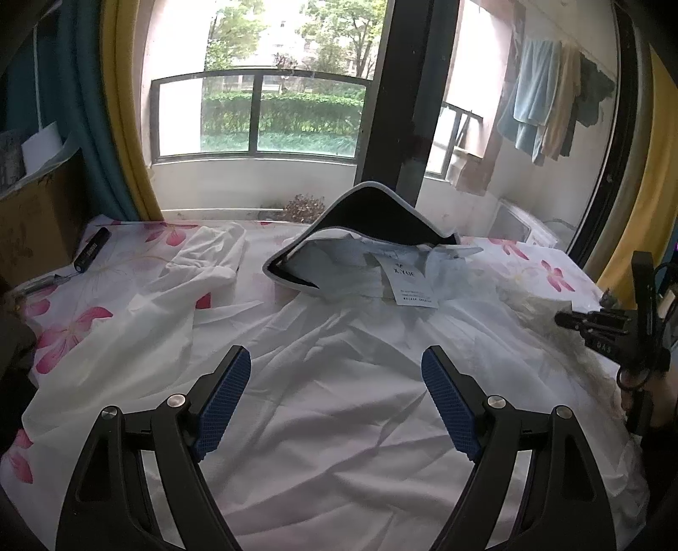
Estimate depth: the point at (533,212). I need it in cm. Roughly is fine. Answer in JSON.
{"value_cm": 169}
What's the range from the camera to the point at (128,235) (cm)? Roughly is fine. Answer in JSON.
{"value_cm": 29}
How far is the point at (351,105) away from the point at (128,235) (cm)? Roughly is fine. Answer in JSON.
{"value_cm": 165}
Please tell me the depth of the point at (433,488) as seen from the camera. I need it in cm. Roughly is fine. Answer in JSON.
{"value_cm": 12}
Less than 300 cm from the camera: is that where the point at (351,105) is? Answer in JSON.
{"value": true}
